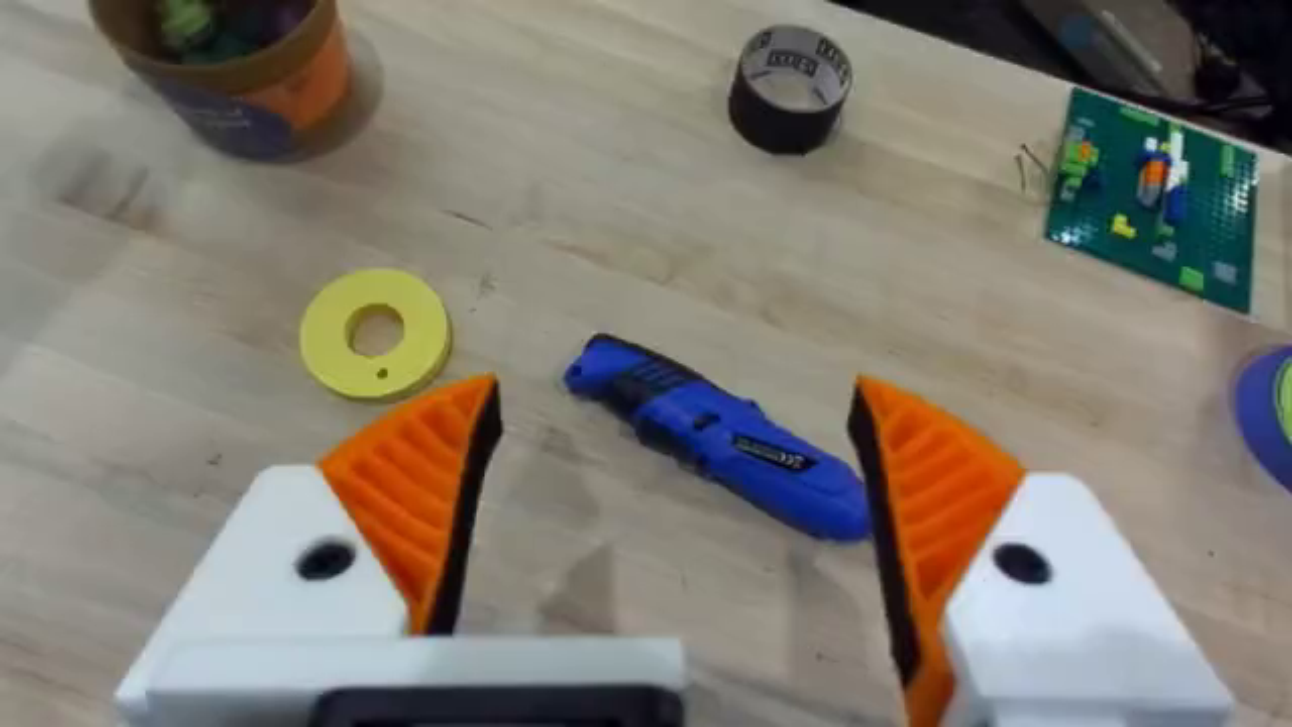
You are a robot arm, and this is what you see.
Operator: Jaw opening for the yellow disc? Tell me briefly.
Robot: It measures about 8.9 centimeters.
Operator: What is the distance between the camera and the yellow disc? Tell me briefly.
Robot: Roughly 45.1 centimeters.
